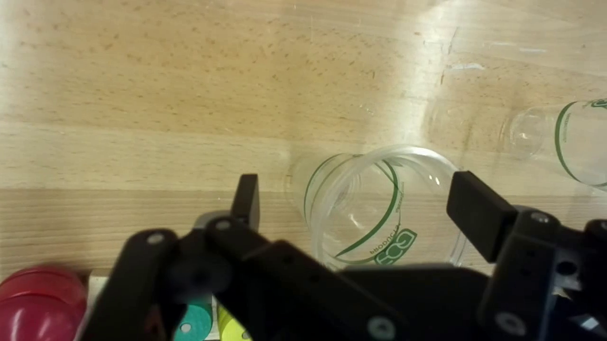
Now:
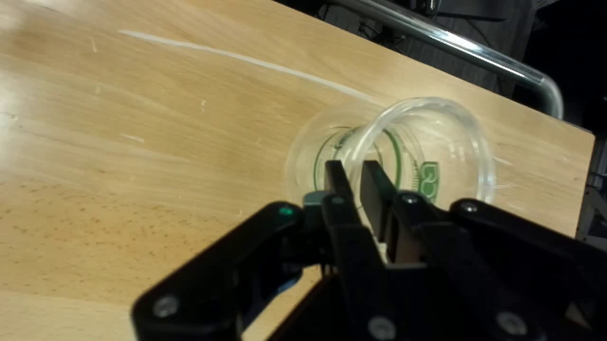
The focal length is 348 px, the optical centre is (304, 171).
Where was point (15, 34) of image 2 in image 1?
out of view
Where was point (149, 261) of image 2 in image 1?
[271, 91]
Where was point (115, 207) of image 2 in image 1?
[224, 31]
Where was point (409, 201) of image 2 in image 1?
on the gripper
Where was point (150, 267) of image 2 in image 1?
[273, 97]
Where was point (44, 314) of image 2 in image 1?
[179, 158]
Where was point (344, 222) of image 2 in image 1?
on the gripper
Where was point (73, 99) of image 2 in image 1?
out of view
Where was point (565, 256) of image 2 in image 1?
on the gripper
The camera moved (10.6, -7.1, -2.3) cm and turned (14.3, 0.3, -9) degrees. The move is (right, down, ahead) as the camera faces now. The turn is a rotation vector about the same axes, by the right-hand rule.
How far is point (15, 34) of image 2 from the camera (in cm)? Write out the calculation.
Same point in image 1: out of view, so can't triangulate
Estimated depth: about 26.5 cm
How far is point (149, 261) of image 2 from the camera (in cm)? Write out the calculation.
Same point in image 1: (271, 91)
Lens distortion: small
Corrected for the turn = (271, 91) rotated by (-14.3, -0.3, 9) degrees = (276, 175)
Parallax in x = 276 - 149 = 127 px
Pixels from centre = 276 - 304 = -28 px
Depth = (focal length * move right - pixels from centre * move ahead) / parallax = (348 * 10.6 - (-28) * (-2.3)) / 127 = (3688.8 - 64.4) / 127 = 3624.4 / 127 = 28.5 cm
